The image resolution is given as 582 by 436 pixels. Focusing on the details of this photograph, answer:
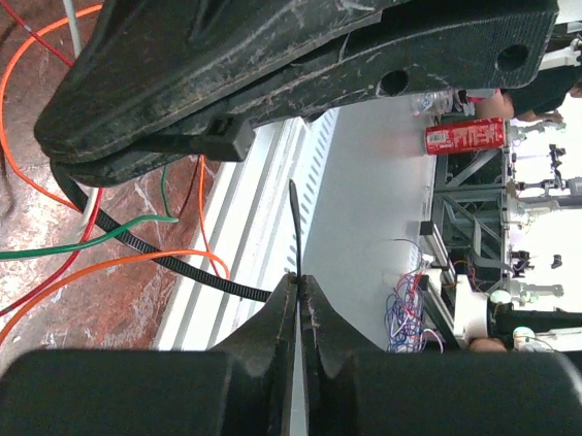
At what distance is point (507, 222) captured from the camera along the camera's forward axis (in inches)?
107.82

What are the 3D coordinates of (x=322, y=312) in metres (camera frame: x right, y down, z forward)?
(0.008, 0.024, 0.101)

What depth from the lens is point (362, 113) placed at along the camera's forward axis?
0.515m

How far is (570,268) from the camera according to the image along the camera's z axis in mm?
2665

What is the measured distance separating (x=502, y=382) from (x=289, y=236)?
0.328 meters

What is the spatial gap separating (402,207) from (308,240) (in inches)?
12.55

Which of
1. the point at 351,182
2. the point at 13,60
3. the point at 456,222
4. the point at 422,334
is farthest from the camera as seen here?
the point at 456,222

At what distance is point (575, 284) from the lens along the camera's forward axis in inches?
103.53

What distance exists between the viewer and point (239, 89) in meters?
0.087

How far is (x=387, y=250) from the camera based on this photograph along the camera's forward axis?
1.925 ft

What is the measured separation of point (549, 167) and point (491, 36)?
3.323m

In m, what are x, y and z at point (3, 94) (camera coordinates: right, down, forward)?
(-0.123, -0.053, 0.175)

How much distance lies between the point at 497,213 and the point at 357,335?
3.160m

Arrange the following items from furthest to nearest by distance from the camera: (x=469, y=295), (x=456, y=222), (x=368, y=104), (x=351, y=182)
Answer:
(x=456, y=222) → (x=469, y=295) → (x=368, y=104) → (x=351, y=182)

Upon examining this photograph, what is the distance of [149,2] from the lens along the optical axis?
0.096m

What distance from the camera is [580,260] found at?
2646 millimetres

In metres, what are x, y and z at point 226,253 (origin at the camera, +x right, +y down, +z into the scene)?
(-0.046, 0.025, 0.291)

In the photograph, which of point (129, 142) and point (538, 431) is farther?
point (129, 142)

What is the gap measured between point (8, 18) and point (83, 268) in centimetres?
11.6

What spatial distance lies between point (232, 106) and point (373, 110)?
1.608 feet

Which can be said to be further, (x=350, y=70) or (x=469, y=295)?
(x=469, y=295)

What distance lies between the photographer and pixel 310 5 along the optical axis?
0.267 feet

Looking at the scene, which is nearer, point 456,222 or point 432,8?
point 432,8
